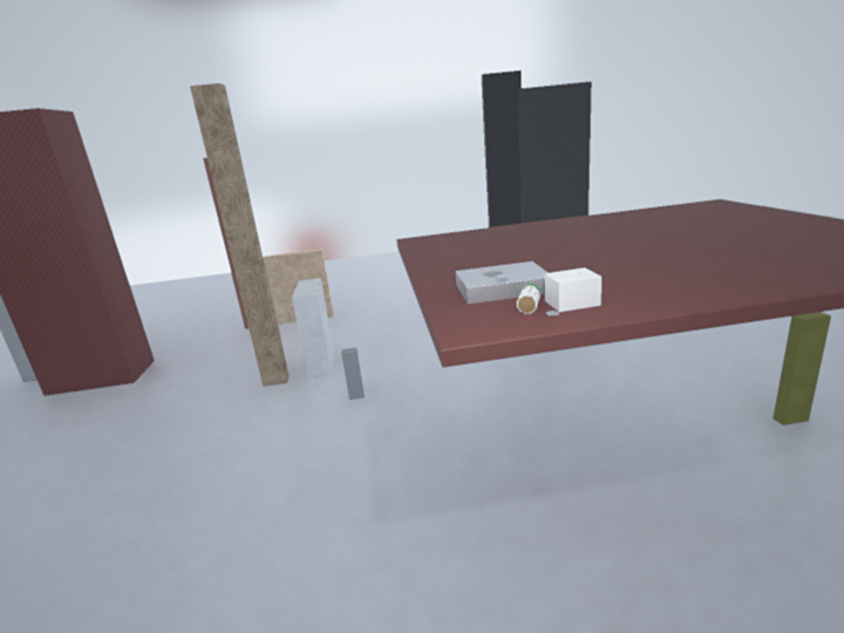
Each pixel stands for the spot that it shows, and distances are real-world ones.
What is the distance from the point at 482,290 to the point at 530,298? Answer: approximately 107 mm
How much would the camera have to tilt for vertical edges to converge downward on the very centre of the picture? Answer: approximately 69°
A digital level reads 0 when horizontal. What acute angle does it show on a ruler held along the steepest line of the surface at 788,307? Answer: approximately 89°
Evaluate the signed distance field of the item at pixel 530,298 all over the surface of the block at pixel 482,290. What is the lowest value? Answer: approximately 24 mm
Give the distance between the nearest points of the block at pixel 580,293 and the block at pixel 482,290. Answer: approximately 36 mm
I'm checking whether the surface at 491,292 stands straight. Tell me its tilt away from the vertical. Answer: approximately 0°
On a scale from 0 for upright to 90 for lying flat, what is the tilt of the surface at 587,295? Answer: approximately 0°
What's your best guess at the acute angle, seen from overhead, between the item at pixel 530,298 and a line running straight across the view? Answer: approximately 71°
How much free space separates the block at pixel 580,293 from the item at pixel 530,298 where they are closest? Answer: approximately 7 mm
